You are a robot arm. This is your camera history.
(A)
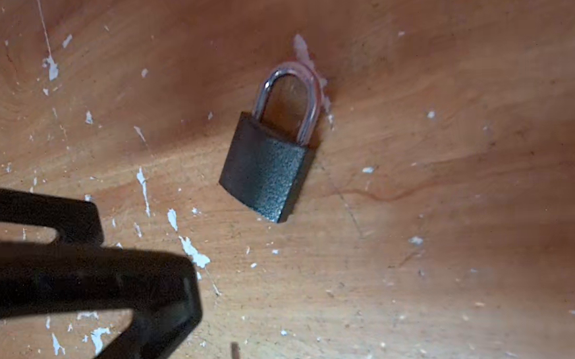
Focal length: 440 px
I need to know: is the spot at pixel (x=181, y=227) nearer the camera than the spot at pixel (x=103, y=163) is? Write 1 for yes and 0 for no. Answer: 1
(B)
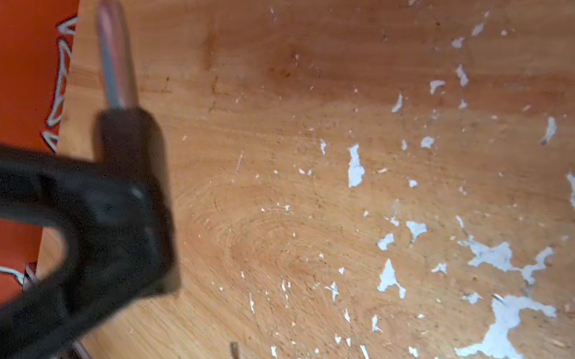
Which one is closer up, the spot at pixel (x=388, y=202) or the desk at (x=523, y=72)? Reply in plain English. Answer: The desk at (x=523, y=72), it seems.
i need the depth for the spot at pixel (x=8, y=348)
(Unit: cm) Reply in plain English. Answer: Maybe 5.4 centimeters.
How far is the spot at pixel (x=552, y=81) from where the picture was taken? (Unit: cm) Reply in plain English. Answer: Roughly 17.3 centimeters.
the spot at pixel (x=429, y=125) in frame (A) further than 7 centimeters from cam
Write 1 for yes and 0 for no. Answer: 1
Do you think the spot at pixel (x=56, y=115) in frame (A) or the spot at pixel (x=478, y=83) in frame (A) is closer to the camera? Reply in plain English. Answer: That's the spot at pixel (x=478, y=83) in frame (A).
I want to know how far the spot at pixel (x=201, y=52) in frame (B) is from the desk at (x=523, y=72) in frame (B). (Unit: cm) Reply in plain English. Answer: ~23.2 centimeters
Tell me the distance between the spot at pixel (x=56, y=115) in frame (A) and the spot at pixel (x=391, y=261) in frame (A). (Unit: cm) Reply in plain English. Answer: About 21.3 centimeters.
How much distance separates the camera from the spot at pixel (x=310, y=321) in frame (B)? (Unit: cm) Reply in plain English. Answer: Maybe 22.8 centimeters.
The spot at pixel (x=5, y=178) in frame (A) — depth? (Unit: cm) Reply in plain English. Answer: About 30.0 centimeters.
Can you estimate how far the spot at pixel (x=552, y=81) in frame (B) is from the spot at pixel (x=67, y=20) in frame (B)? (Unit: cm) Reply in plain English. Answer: About 61.6 centimeters.
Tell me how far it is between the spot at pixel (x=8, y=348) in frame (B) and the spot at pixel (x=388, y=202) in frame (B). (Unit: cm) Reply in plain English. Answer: They're about 17.7 centimeters apart.
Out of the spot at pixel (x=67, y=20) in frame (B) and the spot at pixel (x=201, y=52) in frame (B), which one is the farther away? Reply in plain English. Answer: the spot at pixel (x=67, y=20) in frame (B)
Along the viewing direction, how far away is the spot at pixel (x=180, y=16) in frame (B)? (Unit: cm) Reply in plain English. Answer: 37.7 centimeters.
